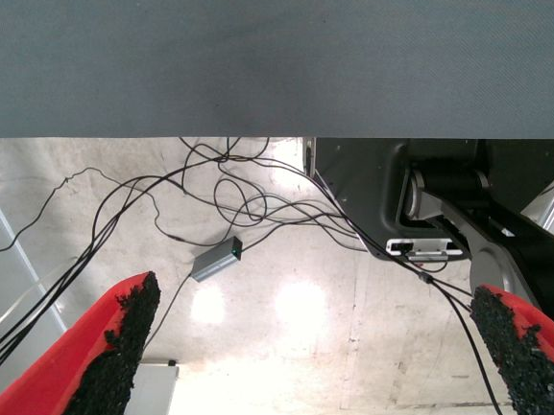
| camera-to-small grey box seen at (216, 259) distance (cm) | 138.7 |
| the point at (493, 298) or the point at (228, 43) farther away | point at (228, 43) |
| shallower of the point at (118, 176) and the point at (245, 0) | point at (245, 0) |
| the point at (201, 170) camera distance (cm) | 126.2 |
